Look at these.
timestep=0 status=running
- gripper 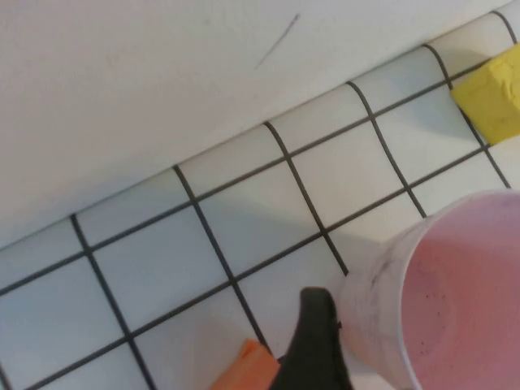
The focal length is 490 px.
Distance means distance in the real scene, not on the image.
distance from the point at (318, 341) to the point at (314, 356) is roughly 5 millimetres
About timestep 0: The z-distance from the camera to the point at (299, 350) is 84 millimetres.
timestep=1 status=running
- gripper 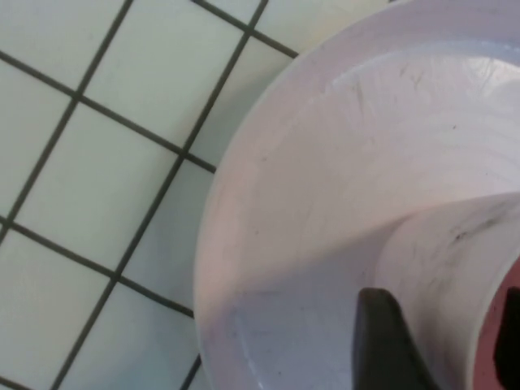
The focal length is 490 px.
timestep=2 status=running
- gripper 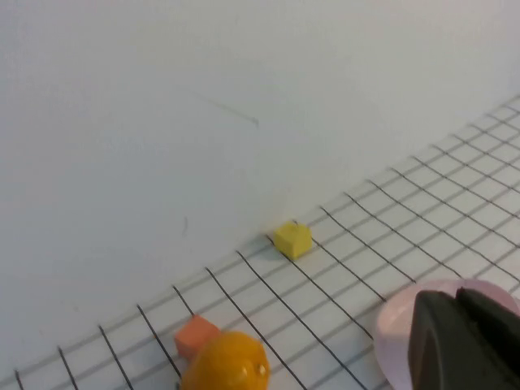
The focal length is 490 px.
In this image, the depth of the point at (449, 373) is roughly 79 millimetres.
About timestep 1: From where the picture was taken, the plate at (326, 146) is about 196 millimetres away.
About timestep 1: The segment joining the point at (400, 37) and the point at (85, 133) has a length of 131 millimetres.
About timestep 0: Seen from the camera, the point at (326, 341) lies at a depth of 87 millimetres.
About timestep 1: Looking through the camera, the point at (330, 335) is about 197 millimetres away.
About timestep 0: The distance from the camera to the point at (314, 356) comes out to 82 millimetres.
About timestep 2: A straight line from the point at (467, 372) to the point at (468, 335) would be 13 millimetres long.
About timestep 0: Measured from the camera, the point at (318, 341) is 87 millimetres away.
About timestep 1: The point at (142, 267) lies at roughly 207 millimetres from the camera.
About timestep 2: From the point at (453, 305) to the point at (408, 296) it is 503 millimetres.
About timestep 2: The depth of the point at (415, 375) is 111 millimetres.
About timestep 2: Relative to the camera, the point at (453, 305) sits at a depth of 102 millimetres.
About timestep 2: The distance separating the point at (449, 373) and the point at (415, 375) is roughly 34 millimetres.
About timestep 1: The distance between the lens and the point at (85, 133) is 204 millimetres.
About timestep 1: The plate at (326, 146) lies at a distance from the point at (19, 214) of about 127 millimetres.
